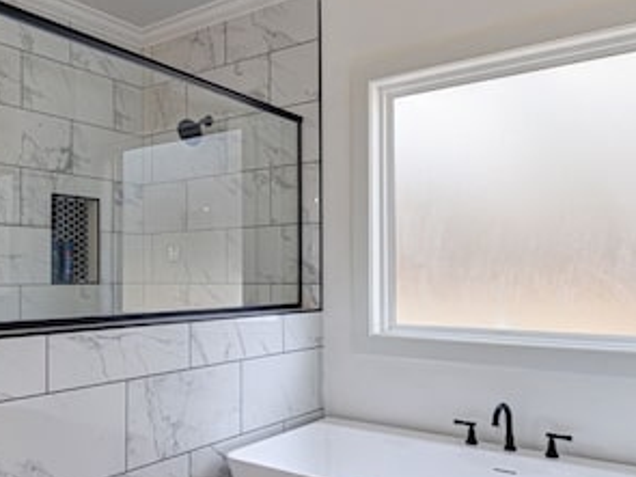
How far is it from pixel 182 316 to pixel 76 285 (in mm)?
438

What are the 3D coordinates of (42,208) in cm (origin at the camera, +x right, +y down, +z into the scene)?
(-94, -10, 207)

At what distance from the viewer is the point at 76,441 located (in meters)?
1.86

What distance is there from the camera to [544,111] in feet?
9.00

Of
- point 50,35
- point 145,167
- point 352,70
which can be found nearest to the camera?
point 50,35

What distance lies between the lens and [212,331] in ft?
7.95

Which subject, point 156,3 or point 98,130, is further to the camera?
point 156,3

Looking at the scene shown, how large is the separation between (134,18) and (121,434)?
8.32ft

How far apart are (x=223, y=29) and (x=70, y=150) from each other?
151cm

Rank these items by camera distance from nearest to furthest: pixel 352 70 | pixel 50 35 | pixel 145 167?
pixel 50 35 < pixel 145 167 < pixel 352 70

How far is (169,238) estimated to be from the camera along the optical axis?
2.57 m

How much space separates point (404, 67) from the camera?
290 centimetres

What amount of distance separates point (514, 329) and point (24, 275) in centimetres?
193

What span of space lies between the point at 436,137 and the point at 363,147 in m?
0.33

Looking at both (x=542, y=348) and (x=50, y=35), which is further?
(x=542, y=348)

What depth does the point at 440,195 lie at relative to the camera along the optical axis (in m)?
2.95

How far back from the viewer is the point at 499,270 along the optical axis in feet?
9.19

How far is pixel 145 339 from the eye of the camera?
2122 millimetres

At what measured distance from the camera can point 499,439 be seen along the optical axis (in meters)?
2.60

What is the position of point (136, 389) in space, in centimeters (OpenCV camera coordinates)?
(-62, 51, 208)

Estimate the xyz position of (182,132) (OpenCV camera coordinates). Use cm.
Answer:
(-61, -46, 276)

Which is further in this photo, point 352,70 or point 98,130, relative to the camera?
point 352,70

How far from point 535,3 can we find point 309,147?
3.70 feet
